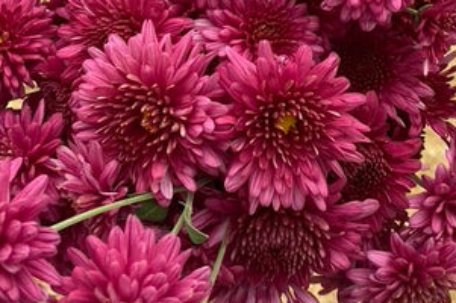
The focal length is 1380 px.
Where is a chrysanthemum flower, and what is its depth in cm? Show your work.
Position in the image: (152, 111)
Opposite edges: (114, 37), (191, 188)
Size in pixels = sqrt((191 - 114)^2 + (188 - 37)^2) = 169 px
Physical size: about 6.7 cm
Distance = focal length * physical size / size in pixels = 1380 * 6.7 / 169 = 54.7 cm
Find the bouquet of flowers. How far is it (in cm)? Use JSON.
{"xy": [228, 43], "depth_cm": 57.4}
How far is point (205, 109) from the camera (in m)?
0.54
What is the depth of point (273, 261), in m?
0.57
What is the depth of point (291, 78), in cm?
54.3
